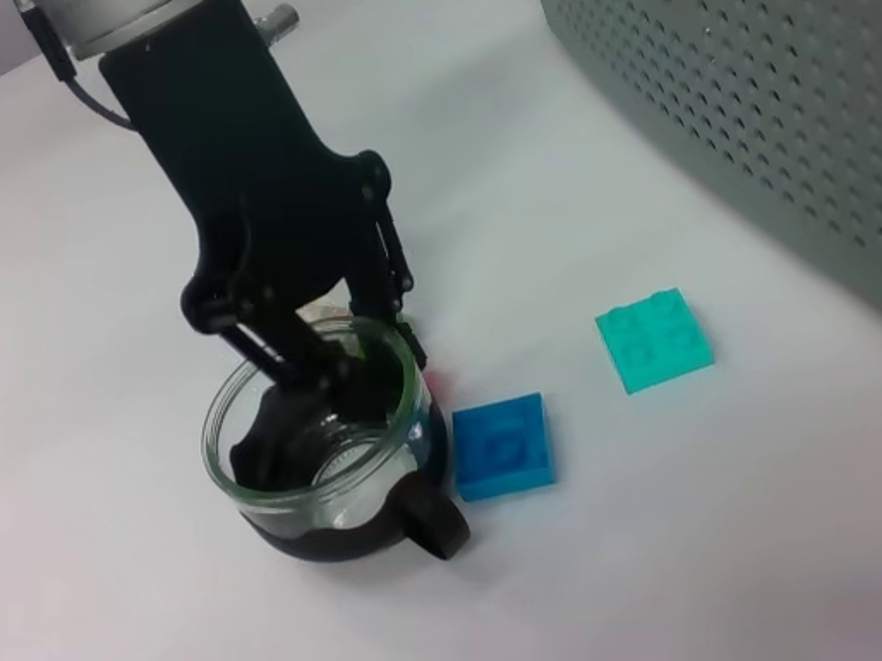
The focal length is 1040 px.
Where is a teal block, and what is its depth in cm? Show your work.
Pixel: (656, 342)
Endpoints: (612, 355), (697, 324)
Size in the image = √((697 − 612)² + (355 − 324)²) = 90 px
Actual size ≈ 3.1 cm
Distance = focal length × actual size / size in the image = 1040 × 3.1 / 90 = 35.8 cm
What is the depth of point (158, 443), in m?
0.43
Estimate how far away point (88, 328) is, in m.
0.50
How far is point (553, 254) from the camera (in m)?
0.43
